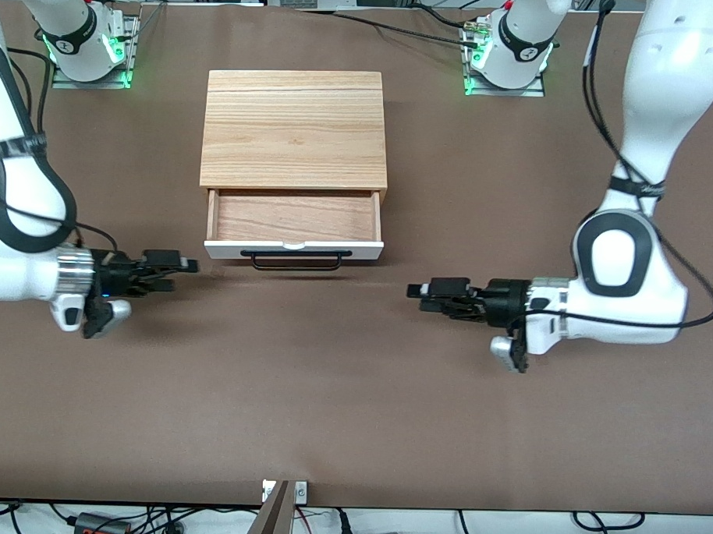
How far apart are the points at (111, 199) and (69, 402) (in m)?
0.45
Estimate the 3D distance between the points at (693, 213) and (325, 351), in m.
0.90
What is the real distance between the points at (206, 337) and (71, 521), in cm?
41.2
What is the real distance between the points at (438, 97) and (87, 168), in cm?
86.3
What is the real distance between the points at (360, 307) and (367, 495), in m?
0.36
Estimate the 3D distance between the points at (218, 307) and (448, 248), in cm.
52.0
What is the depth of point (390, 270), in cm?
111.1
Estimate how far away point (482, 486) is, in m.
0.97
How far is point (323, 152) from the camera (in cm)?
96.1
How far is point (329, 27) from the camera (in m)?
1.31
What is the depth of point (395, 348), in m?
1.05
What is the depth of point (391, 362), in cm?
104.6
